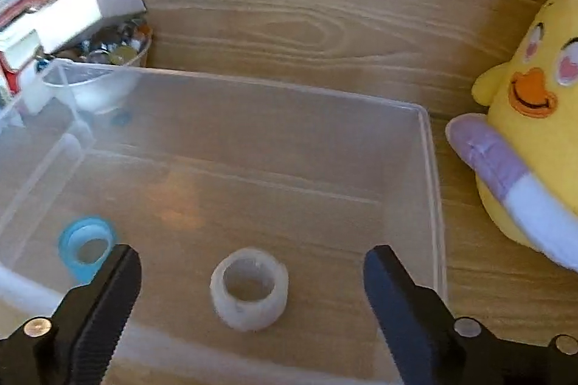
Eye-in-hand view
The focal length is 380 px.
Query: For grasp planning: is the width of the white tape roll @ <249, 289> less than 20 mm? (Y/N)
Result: N
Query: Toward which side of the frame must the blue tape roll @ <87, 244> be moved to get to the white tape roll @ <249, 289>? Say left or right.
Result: right
